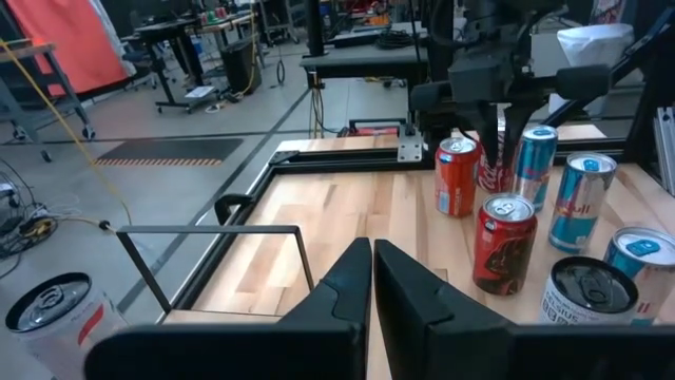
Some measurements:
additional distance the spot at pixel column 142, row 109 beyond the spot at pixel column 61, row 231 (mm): 2271
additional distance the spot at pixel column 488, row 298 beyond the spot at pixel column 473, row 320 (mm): 377
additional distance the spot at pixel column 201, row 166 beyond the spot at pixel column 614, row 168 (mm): 2521
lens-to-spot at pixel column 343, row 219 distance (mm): 617
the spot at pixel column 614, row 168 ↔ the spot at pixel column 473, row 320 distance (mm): 470
